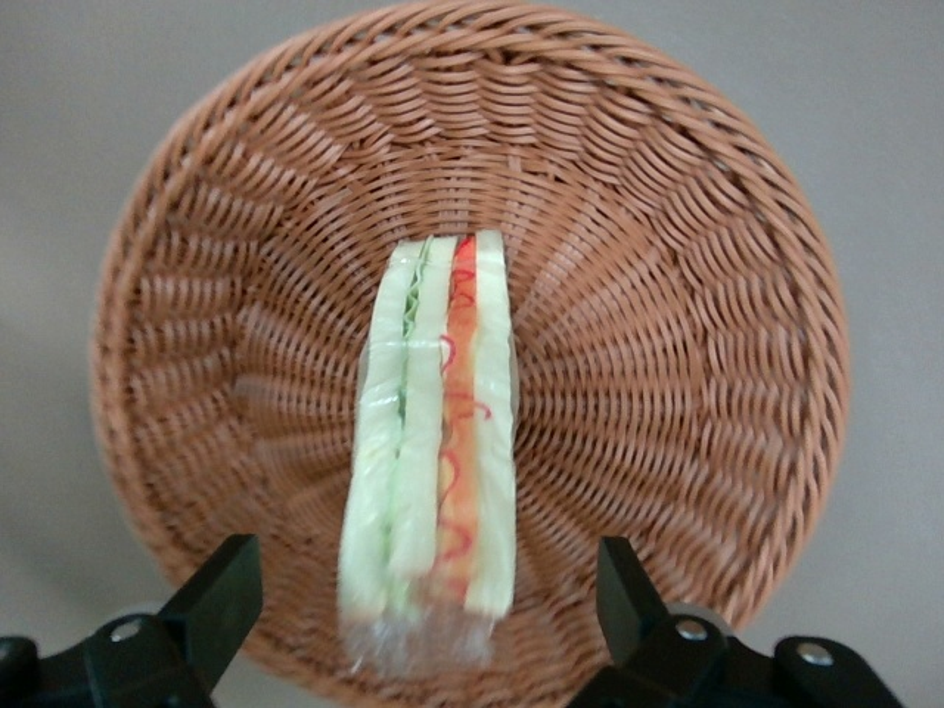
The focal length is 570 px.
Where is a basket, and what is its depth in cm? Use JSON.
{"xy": [708, 295], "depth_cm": 24.0}
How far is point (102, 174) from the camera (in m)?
0.270
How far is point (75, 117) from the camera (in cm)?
26.5
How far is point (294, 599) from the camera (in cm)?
26.7
